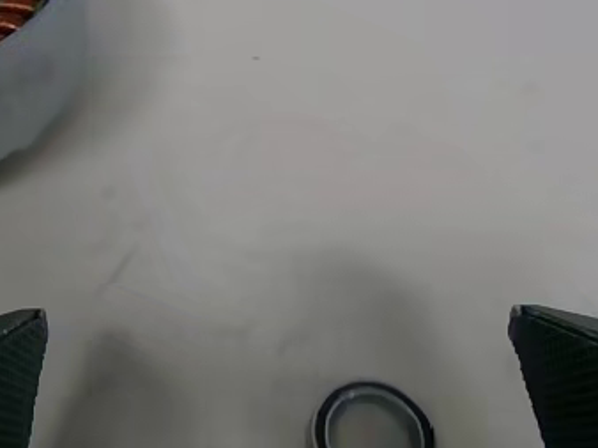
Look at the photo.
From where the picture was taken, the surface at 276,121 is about 15.8 cm away.
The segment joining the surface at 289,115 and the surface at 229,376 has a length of 6.6 cm.
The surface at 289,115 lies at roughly 16.0 cm from the camera.
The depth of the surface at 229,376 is 11.9 cm.
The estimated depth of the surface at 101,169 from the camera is 14.1 cm.
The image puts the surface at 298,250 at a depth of 13.8 cm.
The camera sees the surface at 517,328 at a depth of 10.0 cm.
